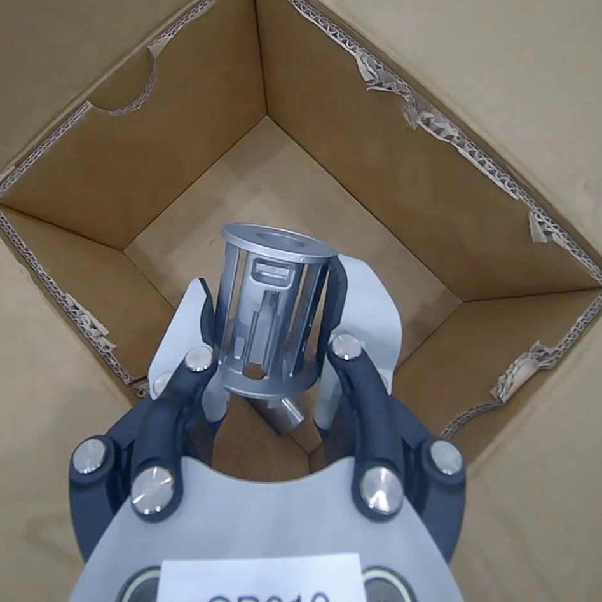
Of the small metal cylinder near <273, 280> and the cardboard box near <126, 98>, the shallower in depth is the small metal cylinder.
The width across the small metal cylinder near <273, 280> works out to 3.4 cm.
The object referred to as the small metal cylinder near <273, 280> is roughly 6.1 cm long.
